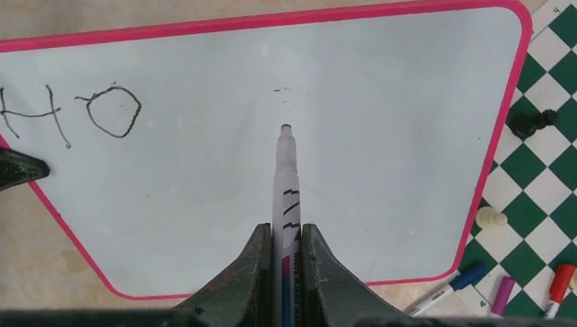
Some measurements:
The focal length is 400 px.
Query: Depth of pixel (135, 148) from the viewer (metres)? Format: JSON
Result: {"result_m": 0.290}
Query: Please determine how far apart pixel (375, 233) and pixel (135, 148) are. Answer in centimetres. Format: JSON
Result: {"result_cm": 21.2}
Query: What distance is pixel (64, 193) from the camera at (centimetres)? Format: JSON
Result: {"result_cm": 31.4}
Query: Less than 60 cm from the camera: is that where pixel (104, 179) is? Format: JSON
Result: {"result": true}
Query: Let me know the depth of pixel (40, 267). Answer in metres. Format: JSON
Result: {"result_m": 0.446}
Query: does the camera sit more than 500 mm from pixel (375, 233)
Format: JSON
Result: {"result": false}
